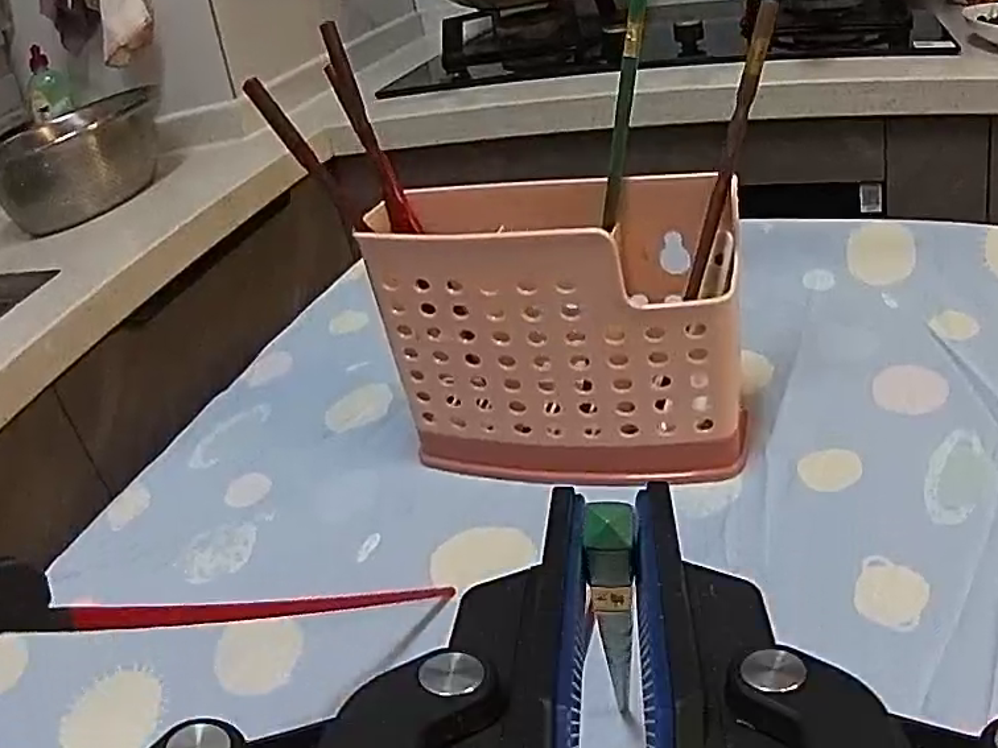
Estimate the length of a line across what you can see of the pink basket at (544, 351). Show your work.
Physical span ~ 18.0 cm
Edges: (389, 341), (739, 325)
Span in pixels = sqrt((739 - 389)**2 + (341 - 325)**2) = 350 px
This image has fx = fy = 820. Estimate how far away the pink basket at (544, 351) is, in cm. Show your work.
Depth = focal length * physical span / span in pixels = 820 * 18.0 / 350 = 42.2 cm
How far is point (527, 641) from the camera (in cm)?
8.6
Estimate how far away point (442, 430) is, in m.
0.443
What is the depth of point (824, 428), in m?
0.439
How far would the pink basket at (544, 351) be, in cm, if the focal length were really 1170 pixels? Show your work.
Depth = focal length * physical span / span in pixels = 1170 * 18.0 / 350 = 60.2 cm
